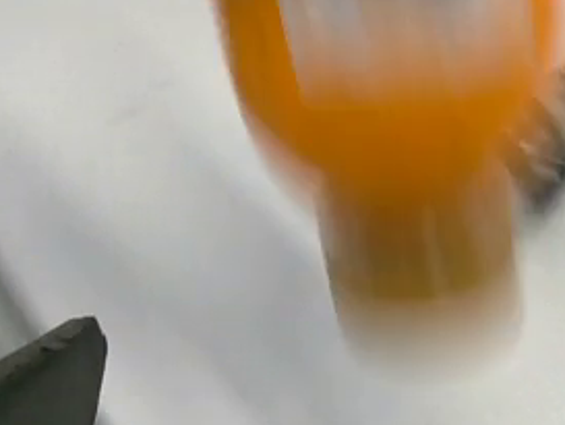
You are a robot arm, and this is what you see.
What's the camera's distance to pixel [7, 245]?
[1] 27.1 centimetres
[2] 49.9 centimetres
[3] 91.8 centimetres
[2] 49.9 centimetres
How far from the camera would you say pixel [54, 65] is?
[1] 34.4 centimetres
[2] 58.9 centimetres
[2] 58.9 centimetres
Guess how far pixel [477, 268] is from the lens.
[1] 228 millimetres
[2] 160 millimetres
[2] 160 millimetres
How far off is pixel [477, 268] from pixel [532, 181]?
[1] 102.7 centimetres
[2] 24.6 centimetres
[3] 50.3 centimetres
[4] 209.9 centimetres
[2] 24.6 centimetres
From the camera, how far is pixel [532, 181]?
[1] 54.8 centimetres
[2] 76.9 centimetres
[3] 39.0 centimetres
[3] 39.0 centimetres
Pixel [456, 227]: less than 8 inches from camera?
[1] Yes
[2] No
[1] Yes
